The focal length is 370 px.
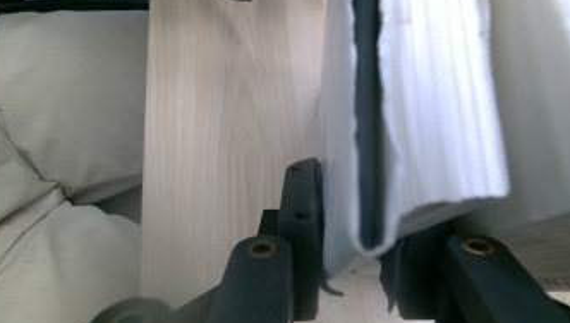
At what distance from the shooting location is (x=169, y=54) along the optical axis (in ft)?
0.951

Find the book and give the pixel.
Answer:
(438, 91)

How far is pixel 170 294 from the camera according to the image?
229 mm

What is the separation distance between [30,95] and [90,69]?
5.6 cm

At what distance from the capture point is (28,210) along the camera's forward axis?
345 mm

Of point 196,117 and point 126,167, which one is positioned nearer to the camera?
point 196,117

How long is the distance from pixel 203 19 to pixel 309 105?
0.112 meters

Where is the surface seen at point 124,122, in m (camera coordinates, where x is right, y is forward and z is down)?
(-0.156, 0.376, -0.037)

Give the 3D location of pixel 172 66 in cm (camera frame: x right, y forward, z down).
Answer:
(-8.3, 28.6, -7.1)

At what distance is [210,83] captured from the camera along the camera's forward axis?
0.279 m

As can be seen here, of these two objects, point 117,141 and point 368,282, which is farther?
point 117,141

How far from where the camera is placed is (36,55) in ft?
1.197

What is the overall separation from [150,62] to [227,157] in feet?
0.323

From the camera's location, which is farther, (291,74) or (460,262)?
(291,74)

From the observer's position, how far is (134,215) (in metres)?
0.432

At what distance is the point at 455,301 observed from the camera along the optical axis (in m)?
0.071

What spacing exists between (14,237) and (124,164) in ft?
0.373

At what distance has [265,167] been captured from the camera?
254mm
